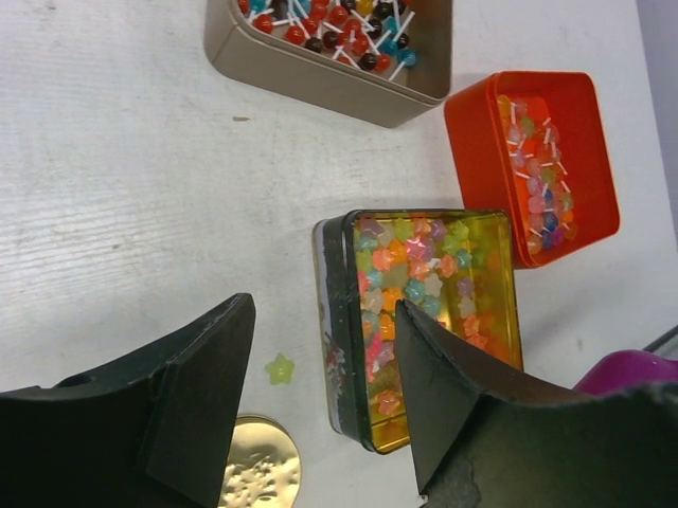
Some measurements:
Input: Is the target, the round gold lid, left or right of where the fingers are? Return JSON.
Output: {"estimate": "left"}
